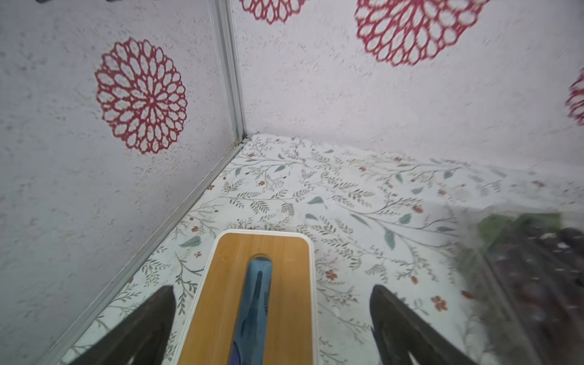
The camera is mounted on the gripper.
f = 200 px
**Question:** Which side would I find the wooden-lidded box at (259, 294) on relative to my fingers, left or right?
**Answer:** Relative to the gripper, the wooden-lidded box at (259, 294) is on the left.

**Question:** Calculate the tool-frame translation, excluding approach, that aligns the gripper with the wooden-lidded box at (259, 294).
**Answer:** Aligning the claw with the wooden-lidded box at (259, 294) in the gripper's own frame takes 1.8 cm to the left and 10.1 cm down.

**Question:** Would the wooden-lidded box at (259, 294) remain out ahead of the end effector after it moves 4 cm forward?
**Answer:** yes

